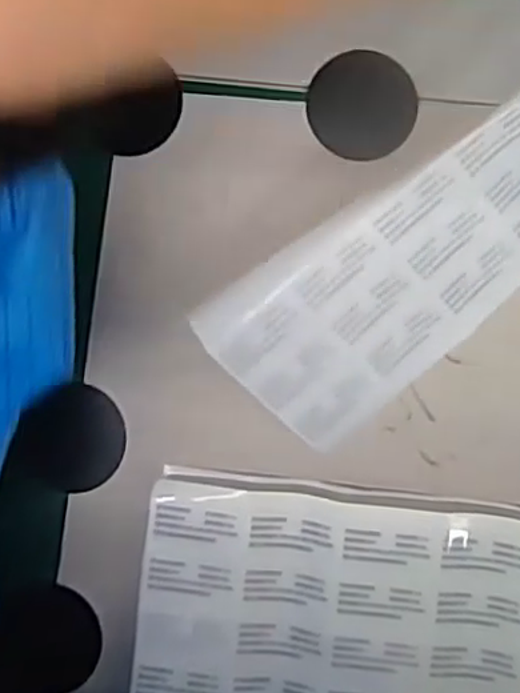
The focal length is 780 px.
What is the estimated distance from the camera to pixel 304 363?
0.843 ft

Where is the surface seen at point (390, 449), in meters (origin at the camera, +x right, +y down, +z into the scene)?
(0.046, 0.035, 0.274)

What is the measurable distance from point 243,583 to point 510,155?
16.8cm

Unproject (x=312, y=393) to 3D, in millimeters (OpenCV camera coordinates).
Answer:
(18, 14, 262)

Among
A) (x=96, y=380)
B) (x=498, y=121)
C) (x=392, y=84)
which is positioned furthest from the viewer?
(x=96, y=380)

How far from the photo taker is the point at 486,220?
0.24 meters

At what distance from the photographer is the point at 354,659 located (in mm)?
275

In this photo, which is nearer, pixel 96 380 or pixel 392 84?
pixel 392 84

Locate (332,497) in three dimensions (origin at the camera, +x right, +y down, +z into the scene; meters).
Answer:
(0.026, 0.049, 0.271)

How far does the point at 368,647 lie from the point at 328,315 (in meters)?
0.11

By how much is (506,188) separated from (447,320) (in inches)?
1.93

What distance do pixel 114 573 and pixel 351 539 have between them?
0.284 ft

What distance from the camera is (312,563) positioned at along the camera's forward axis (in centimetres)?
27.6

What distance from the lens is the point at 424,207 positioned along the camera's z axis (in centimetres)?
23.4

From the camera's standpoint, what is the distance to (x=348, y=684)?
0.908 ft

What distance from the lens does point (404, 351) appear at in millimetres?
260

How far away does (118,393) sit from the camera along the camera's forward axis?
290mm

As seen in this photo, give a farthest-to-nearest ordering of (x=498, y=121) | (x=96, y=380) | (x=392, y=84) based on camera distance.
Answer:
(x=96, y=380)
(x=392, y=84)
(x=498, y=121)

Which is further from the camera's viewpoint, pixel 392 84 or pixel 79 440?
pixel 79 440

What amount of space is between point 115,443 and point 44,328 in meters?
0.08

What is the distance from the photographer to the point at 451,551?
265 mm

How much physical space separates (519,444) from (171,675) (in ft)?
0.46

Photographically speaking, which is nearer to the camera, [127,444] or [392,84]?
[392,84]
